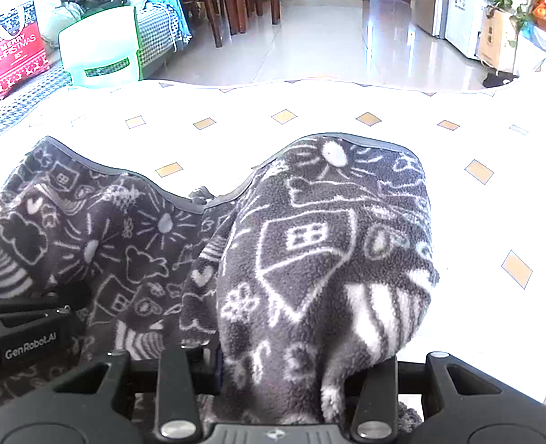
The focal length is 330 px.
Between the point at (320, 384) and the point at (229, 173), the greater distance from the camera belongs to the point at (229, 173).
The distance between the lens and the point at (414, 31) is 228.3 cm.
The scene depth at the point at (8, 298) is 13.9 cm.
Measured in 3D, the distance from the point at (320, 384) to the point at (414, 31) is 298.9 cm.
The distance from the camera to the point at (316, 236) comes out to 10.0 cm.
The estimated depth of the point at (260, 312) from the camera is 9.4 cm.
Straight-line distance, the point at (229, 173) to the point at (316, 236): 42.2 cm.
